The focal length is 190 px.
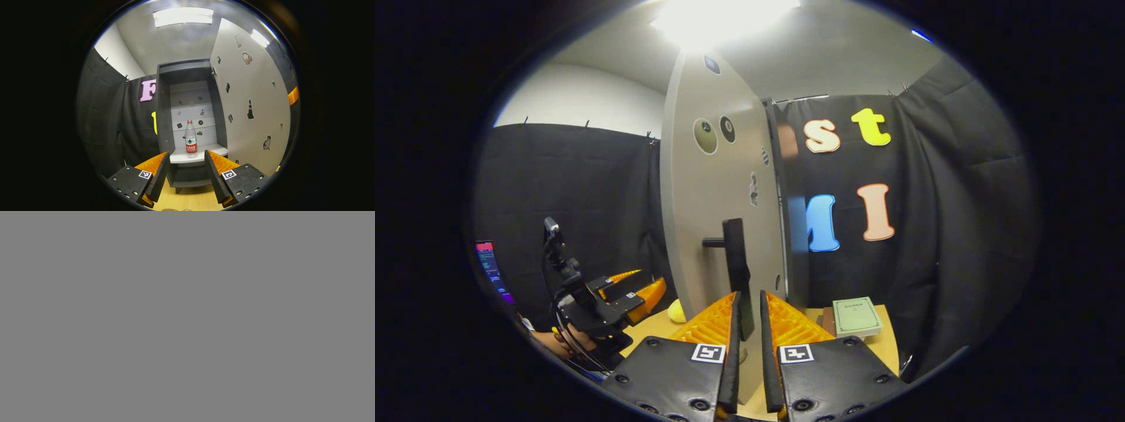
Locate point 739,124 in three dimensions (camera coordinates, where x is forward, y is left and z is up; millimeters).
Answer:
(267, 18, 164)

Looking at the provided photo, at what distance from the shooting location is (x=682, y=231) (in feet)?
0.43

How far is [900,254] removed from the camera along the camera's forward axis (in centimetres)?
69.3

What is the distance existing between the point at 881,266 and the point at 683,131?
993mm

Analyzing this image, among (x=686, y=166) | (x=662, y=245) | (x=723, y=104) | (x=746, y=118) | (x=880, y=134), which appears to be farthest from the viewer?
(x=662, y=245)

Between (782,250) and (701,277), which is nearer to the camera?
(701,277)

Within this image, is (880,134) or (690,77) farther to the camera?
(880,134)

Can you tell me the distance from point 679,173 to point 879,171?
0.95 m

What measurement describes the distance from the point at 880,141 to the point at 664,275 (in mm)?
1505

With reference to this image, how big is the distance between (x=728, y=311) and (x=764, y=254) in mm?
211

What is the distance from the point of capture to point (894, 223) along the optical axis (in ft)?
2.35

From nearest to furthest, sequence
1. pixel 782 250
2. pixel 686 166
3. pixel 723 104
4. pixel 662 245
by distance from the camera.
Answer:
pixel 686 166
pixel 723 104
pixel 782 250
pixel 662 245

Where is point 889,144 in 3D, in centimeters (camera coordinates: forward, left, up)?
(71.8, -72.6, 42.6)

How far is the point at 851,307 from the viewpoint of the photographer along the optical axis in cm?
58.6

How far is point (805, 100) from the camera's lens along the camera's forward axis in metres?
0.91

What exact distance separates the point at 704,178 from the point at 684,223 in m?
0.06

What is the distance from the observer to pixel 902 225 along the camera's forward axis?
69.7cm

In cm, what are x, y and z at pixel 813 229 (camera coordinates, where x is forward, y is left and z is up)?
(83.4, -28.9, -7.0)

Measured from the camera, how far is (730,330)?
3.43 inches

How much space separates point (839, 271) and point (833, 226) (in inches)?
10.02

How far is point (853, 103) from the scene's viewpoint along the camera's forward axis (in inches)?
30.72

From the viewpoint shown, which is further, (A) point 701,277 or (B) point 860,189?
(B) point 860,189

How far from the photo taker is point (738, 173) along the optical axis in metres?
0.24
